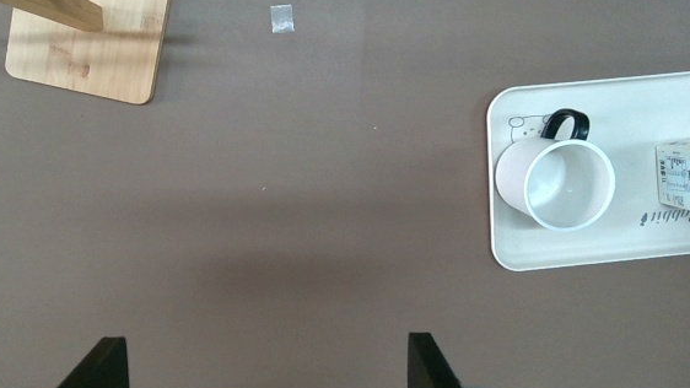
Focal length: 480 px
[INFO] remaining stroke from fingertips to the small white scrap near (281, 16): 385 mm
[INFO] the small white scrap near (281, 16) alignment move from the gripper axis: 12 mm to the left / 196 mm up
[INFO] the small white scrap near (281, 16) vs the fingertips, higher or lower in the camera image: higher
